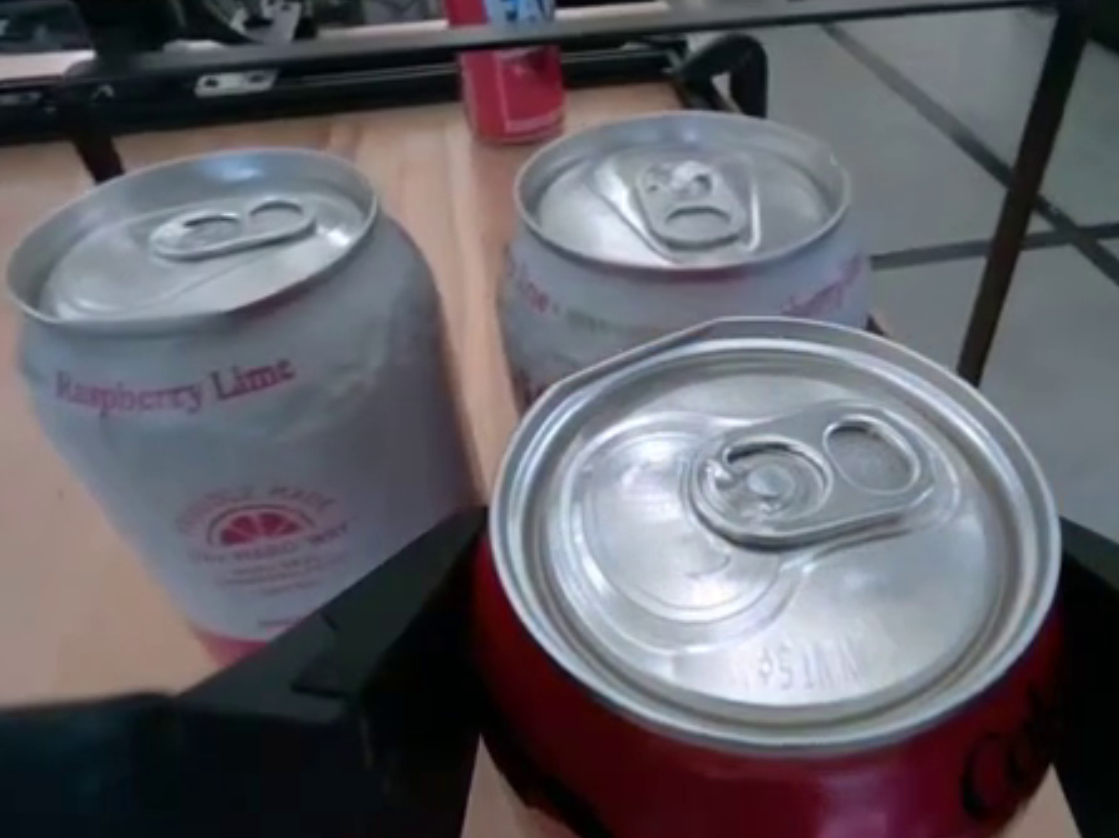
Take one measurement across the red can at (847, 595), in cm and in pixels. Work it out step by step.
Physical span ≈ 5.7 cm
Edge pixels: (477, 595), (1055, 595)
Apparent span = 1055 - 477 = 578 px
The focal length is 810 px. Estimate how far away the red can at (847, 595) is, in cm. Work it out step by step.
Depth = focal length · physical span / apparent span = 810 · 5.7 / 578 = 8.0 cm
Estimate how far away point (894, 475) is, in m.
0.087
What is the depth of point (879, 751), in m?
0.069
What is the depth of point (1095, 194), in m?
2.157
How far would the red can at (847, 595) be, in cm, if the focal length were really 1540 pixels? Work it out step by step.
Depth = focal length · physical span / apparent span = 1540 · 5.7 / 578 = 15.2 cm
